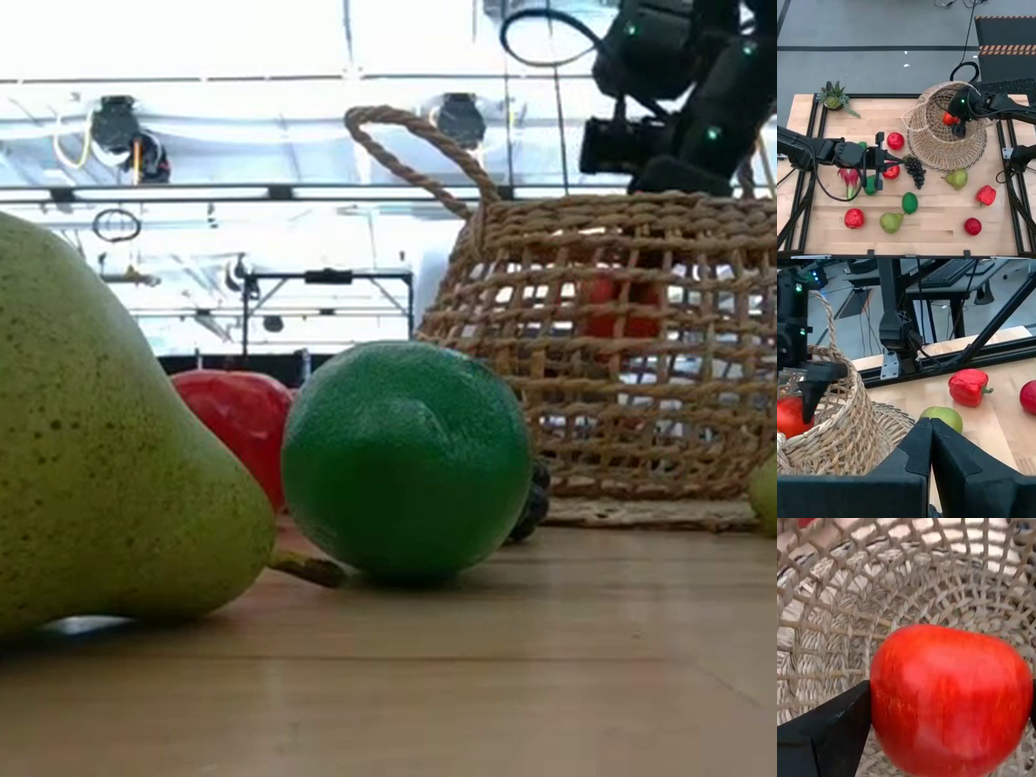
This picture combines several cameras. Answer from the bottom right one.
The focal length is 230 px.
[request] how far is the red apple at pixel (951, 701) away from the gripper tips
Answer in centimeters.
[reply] 2.9 centimetres
